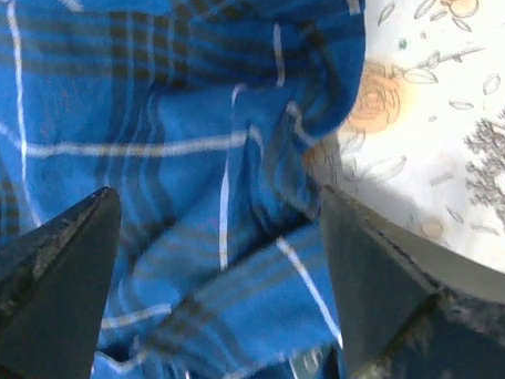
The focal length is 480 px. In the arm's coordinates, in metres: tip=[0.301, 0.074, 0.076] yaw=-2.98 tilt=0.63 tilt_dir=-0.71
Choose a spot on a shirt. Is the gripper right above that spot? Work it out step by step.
Shirt: pixel (55, 31)
Where the gripper would land: (266, 145)
Gap right in the image ≈ -0.097 m
Gap up in the image ≈ 0.036 m
Image right, in the arm's axes = (cos(yaw), sin(yaw)) = (cos(-2.98), sin(-2.98)) = (-0.987, -0.161)
Image up, in the arm's axes = (-sin(yaw), cos(yaw)) = (0.161, -0.987)
Move = gap right × image right + gap up × image up = -0.097 × (-0.987, -0.161) + 0.036 × (0.161, -0.987) = (0.102, -0.020) m
Goal = tip + move = (0.301, 0.074) + (0.102, -0.020) = (0.403, 0.054) m
Distance to move = √(0.102² + (-0.020)²) = 0.104 m
Lined up (within 0.02 m)? 0.104 ≥ 0.02, so no
